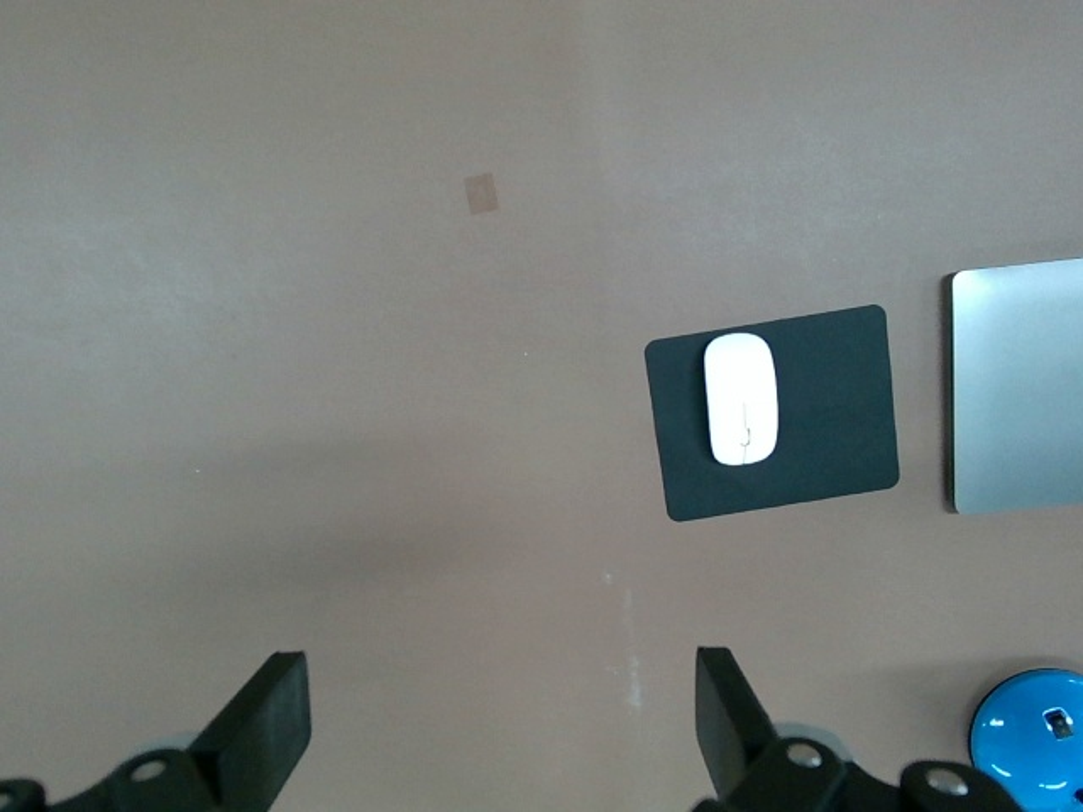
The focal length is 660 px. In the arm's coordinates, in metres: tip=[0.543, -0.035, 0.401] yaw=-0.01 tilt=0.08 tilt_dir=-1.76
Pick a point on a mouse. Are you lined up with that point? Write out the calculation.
Mouse: at (738, 362)
Where the gripper would land: (541, 406)
Gap right in the image ≈ 0.166 m
Gap up in the image ≈ 0.036 m
Image right, in the arm's axes = (cos(yaw), sin(yaw)) = (cos(-0.01), sin(-0.01)) = (1.000, -0.010)
Image up, in the arm's axes = (-sin(yaw), cos(yaw)) = (0.010, 1.000)
Move = gap right · image right + gap up · image up = 0.166 · (1.000, -0.010) + 0.036 · (0.010, 1.000) = (0.166, 0.034) m
Goal = tip + move = (0.543, -0.035) + (0.166, 0.034) = (0.709, -0.001) m
Distance to move = √(0.166² + 0.034²) = 0.169 m
Lined up (within 0.02 m)? 0.169 ≥ 0.02, so no
